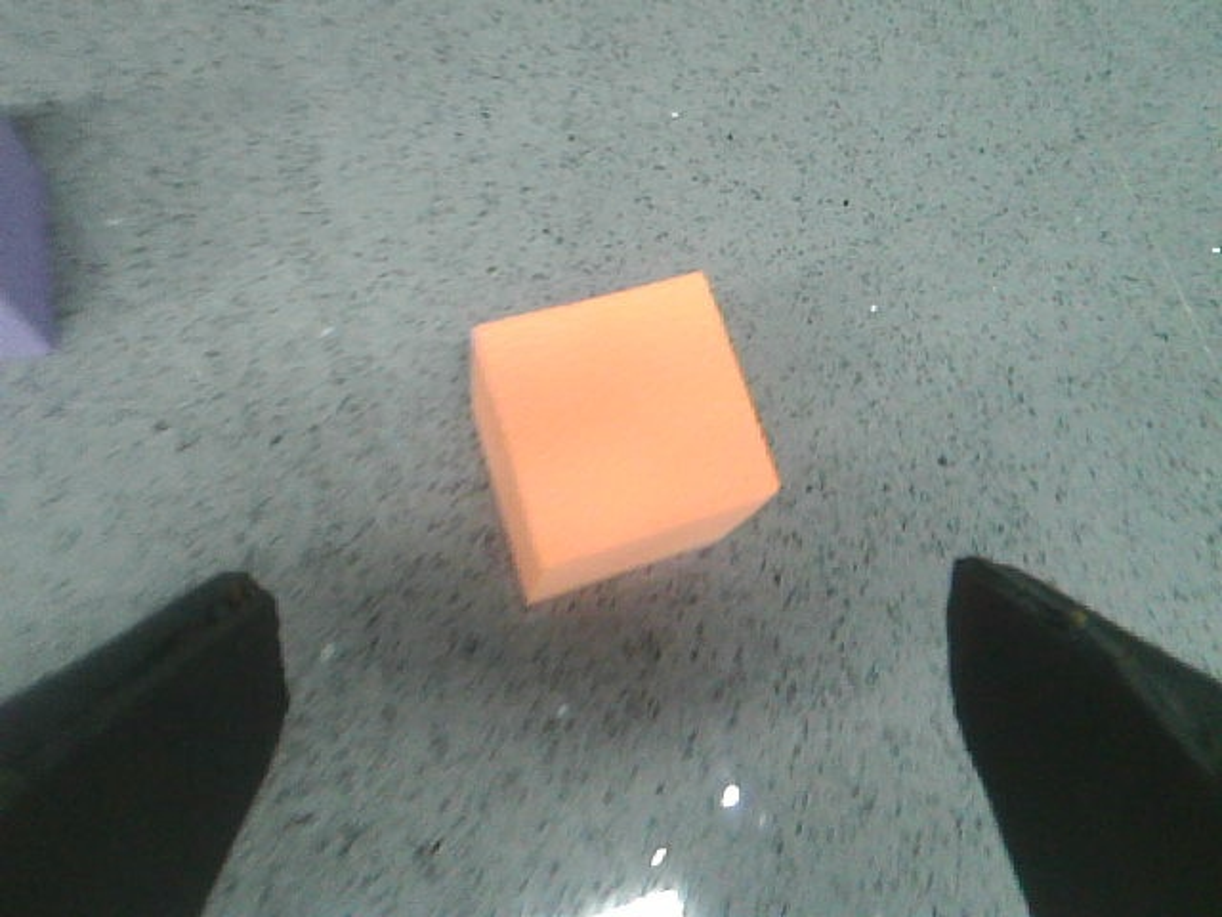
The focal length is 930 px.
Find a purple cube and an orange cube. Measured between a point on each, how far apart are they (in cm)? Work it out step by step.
Purple cube: at (23, 237), depth ≈ 25.0 cm
Orange cube: at (621, 430), depth ≈ 22.1 cm
Offset in the image plane ≈ 16.6 cm
Depth offset = 25.0 - 22.1 = 2.9 cm
Total distance = √(offset in the image plane² + depth offset²) = √(16.6² + 2.9²) = 16.9 cm
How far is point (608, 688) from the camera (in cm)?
26.1
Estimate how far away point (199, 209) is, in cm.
28.6
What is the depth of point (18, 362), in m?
0.261
